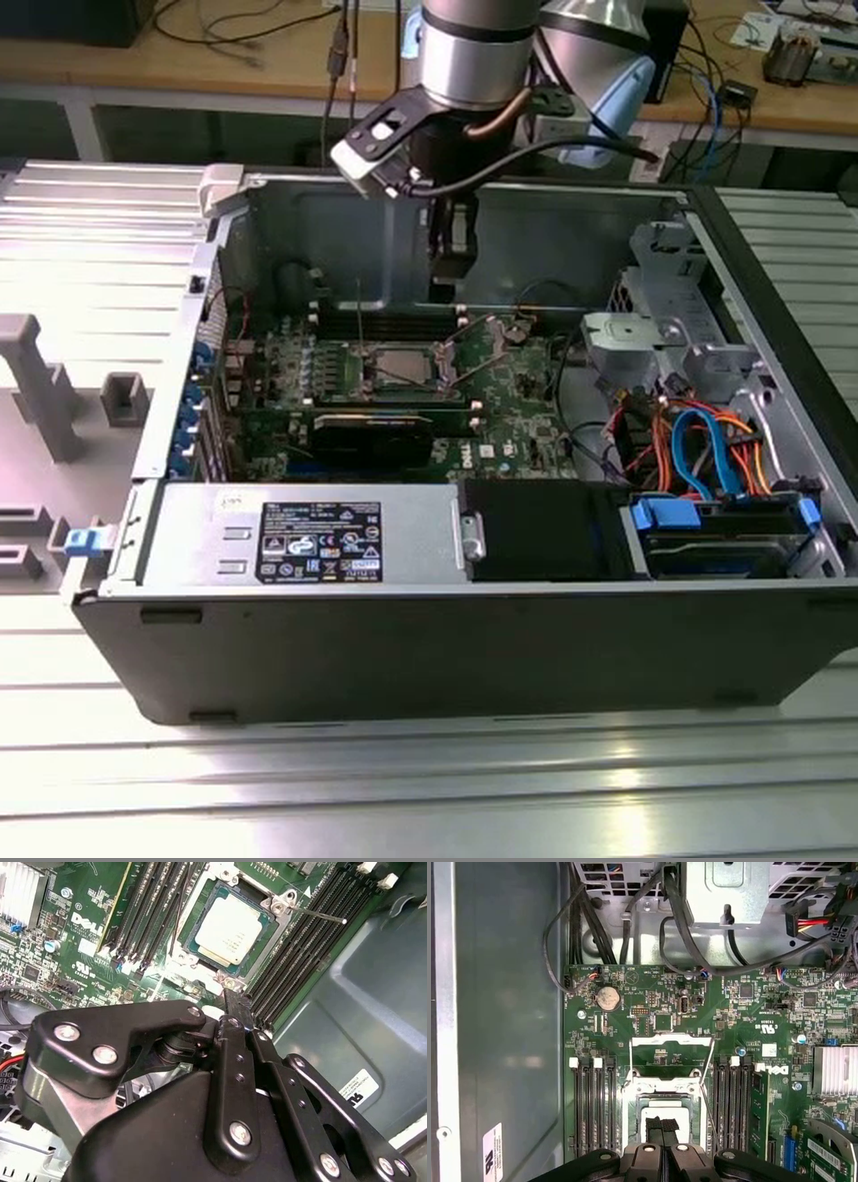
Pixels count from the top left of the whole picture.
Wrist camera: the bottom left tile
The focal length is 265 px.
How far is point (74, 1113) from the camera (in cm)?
6.3
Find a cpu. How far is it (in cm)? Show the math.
Location: (228, 929)
Opposite edges: (213, 956), (246, 903)
Size in pixels = √((246 - 213)² + (956 - 903)²) = 62 px
Real size ≈ 4.6 cm
Depth = focal length · real size / size in pixels = 265 · 4.6 / 62 = 19.7 cm
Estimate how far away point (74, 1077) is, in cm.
6.5
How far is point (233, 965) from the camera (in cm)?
22.0
